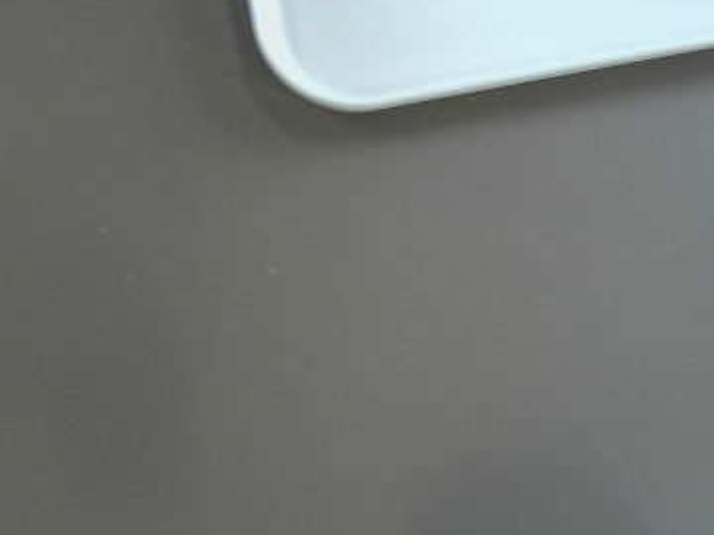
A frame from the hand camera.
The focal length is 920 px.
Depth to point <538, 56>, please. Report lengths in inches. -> 12.7 inches.
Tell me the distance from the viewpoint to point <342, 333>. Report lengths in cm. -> 30.5 centimetres.
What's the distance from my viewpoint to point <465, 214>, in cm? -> 31.4 centimetres.
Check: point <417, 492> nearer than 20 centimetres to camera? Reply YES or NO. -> NO.
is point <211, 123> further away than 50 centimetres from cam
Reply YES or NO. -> NO.
